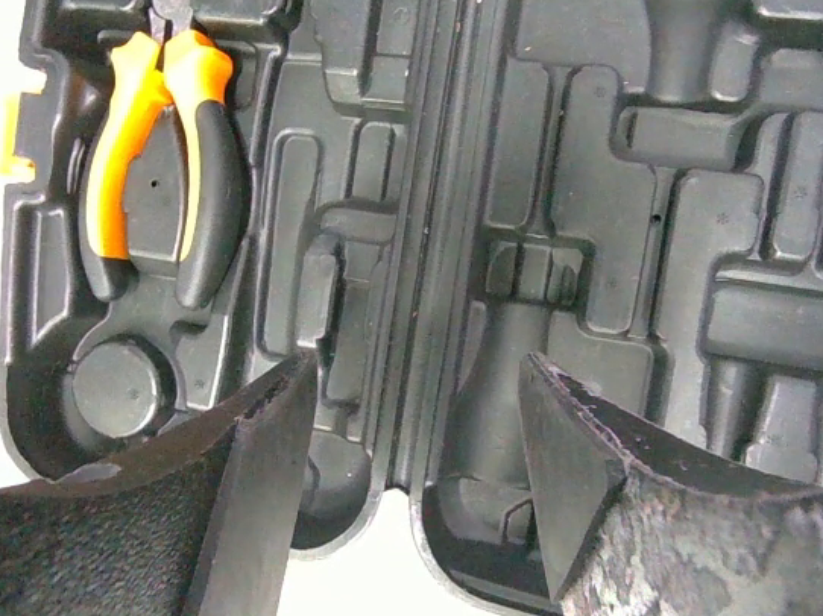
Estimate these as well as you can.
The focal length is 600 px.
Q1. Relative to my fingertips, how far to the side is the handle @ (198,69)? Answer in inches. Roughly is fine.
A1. 3 to the left

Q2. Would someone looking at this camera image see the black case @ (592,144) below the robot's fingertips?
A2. No

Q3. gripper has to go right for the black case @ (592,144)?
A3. Yes

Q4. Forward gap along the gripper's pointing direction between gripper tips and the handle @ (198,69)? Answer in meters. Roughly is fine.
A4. 0.10

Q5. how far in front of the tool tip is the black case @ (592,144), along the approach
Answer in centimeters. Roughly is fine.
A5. 6

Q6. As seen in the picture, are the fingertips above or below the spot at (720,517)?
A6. Above

